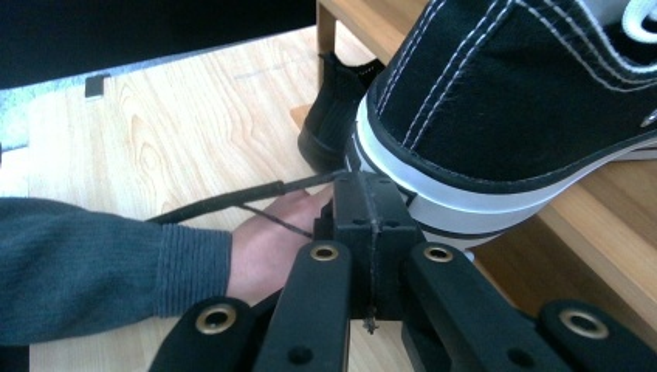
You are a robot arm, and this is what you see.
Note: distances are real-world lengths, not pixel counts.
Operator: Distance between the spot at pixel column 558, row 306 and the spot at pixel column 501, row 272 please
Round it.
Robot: 29cm
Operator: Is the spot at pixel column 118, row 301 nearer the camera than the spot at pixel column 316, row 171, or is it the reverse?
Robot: the spot at pixel column 118, row 301
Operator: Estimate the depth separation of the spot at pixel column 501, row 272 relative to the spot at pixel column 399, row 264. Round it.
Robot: 24cm
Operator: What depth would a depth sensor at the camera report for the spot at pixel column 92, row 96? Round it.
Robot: 45cm
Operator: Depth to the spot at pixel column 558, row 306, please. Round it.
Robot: 6cm
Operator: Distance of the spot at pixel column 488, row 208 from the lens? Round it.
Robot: 13cm
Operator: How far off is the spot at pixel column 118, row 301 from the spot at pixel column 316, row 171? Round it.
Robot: 21cm
